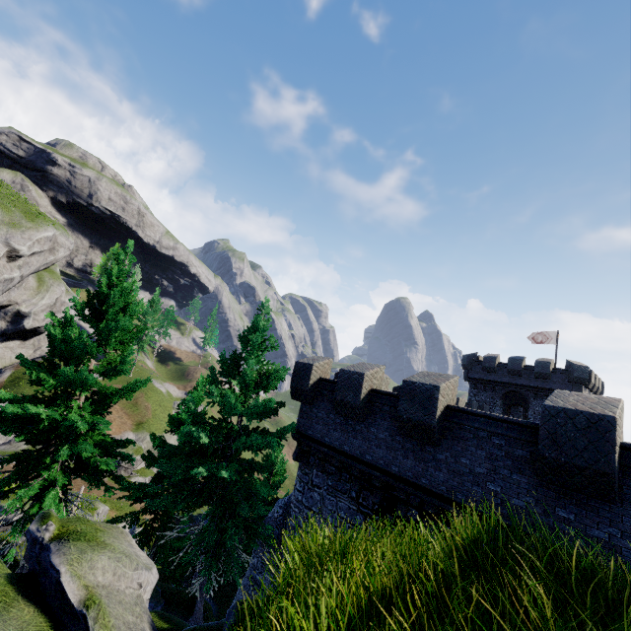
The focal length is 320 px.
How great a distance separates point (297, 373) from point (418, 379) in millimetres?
6099

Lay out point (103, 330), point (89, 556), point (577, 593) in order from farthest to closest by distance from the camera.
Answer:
1. point (103, 330)
2. point (89, 556)
3. point (577, 593)

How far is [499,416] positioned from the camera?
884 centimetres

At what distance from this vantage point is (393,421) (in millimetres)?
11133

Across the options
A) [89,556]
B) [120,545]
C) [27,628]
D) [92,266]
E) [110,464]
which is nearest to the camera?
[27,628]

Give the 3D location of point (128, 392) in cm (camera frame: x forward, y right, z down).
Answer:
(1252, -741, 307)

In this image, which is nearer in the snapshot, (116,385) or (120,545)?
(120,545)

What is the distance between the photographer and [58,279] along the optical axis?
159 ft

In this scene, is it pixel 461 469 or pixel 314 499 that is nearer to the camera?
pixel 461 469

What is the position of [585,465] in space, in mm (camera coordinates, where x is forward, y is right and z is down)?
(6922, 5916, 3299)

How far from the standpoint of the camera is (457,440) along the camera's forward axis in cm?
943

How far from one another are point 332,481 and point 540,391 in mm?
29711

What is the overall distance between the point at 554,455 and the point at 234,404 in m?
10.1

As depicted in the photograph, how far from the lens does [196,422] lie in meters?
13.3

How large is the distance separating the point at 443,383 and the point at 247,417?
7.53 metres

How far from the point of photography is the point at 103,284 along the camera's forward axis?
40.1 ft

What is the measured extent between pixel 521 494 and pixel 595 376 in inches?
1375

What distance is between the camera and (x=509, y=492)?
8.18 m

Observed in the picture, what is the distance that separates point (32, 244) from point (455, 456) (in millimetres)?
43171

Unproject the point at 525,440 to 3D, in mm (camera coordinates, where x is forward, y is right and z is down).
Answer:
(8180, 5432, 3234)

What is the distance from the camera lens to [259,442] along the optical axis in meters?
11.8

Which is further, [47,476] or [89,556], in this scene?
[47,476]

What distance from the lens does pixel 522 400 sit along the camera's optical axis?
34469 millimetres
